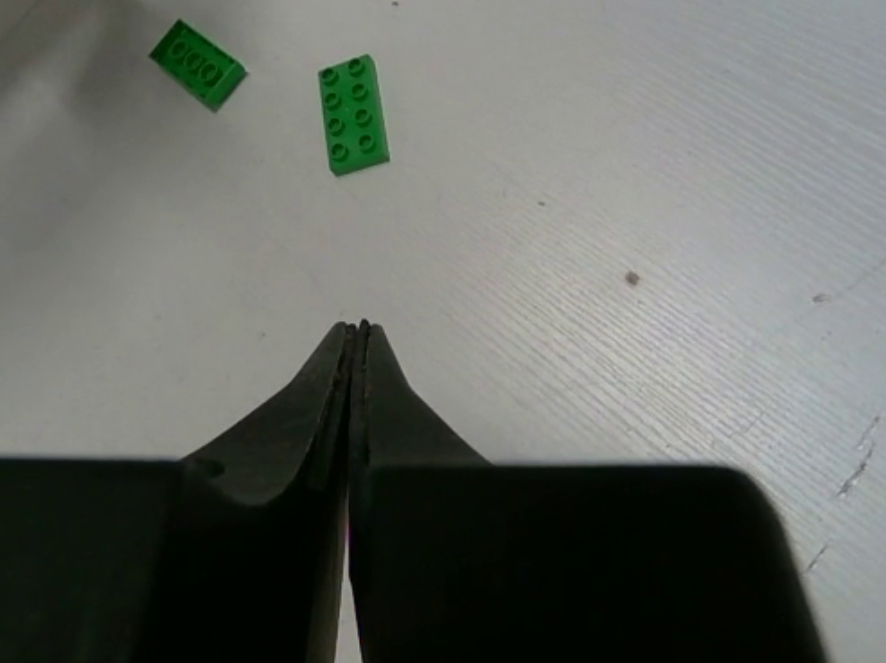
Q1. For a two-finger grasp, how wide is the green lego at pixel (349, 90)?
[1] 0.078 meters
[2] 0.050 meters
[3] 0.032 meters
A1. [3] 0.032 meters

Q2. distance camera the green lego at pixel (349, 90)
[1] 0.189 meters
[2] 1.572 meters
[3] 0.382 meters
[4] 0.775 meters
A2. [3] 0.382 meters

